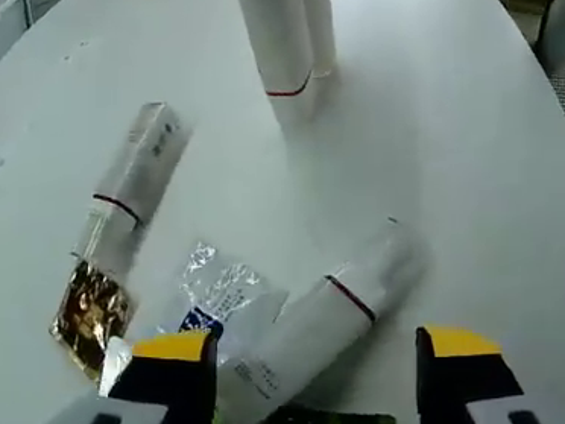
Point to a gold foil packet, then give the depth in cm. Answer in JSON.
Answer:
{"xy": [90, 312], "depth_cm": 17.7}

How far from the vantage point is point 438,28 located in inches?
9.43

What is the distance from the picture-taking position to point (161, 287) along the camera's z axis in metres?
0.177

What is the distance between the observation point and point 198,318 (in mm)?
164

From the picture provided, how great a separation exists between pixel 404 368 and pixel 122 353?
0.154 meters

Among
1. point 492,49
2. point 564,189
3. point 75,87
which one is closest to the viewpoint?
point 564,189

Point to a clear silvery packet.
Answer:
(214, 278)

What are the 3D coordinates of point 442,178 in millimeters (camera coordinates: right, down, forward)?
(94, -19, 173)

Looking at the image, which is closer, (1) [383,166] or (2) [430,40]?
(1) [383,166]

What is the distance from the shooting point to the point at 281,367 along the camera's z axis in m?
0.116

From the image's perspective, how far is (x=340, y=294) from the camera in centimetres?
12.5

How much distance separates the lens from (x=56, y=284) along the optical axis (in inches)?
7.63

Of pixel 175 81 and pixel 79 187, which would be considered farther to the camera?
pixel 175 81

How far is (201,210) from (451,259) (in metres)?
0.148

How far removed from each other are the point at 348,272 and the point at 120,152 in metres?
0.166

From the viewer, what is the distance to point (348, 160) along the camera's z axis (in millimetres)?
192

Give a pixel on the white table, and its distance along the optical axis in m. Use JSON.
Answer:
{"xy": [470, 155], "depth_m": 0.175}

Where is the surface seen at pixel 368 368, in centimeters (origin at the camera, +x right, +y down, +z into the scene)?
(3.9, 7.5, 13.6)

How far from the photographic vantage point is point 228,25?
301 mm

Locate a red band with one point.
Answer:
(351, 298)

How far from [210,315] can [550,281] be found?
7.42 inches
